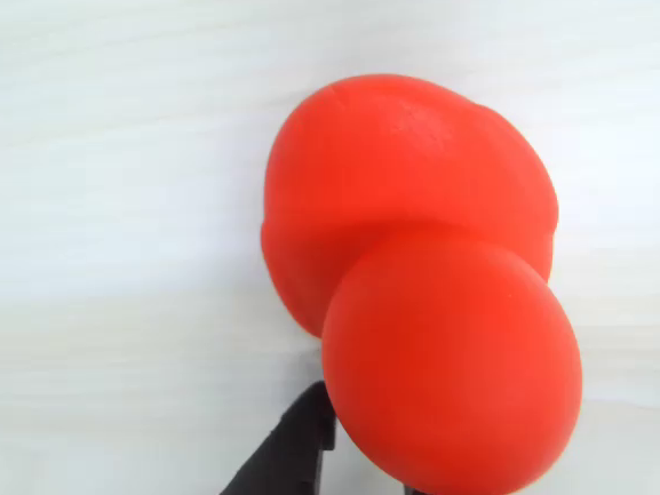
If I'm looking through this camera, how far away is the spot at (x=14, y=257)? 0.132 metres
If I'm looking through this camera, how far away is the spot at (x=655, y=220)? 0.110 metres
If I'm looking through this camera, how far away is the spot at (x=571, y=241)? 0.111 metres
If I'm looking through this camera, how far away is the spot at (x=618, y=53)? 0.113 metres
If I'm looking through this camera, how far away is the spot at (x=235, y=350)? 0.122 metres
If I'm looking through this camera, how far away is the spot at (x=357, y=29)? 0.120 metres
